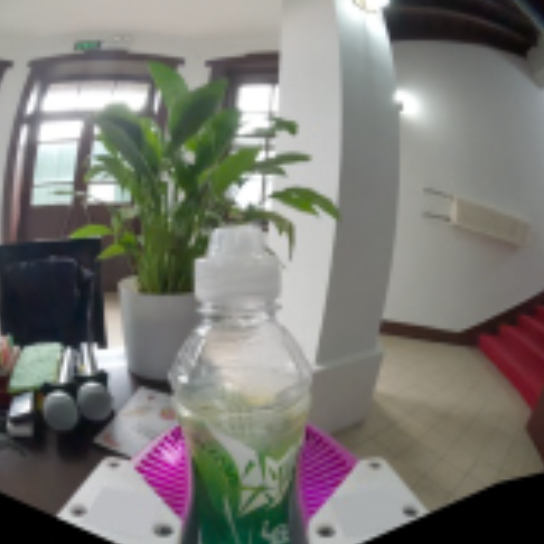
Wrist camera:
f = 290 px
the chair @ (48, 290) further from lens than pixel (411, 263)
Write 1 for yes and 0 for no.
0

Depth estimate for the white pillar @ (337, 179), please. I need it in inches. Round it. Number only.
40

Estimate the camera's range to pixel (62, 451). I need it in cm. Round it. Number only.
24

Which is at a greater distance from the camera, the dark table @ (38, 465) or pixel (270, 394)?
dark table @ (38, 465)

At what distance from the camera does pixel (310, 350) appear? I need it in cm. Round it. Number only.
117

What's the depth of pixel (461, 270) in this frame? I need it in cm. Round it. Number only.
267

